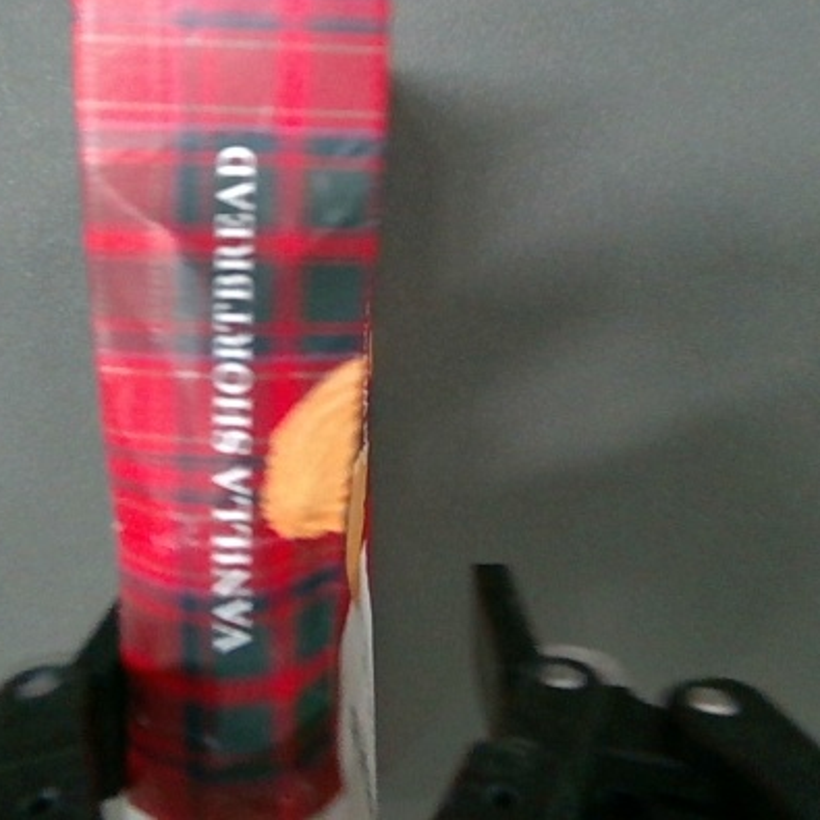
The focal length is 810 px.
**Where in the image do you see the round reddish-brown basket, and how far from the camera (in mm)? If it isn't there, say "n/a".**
n/a

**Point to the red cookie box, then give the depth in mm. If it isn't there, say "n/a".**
[235, 387], 109 mm

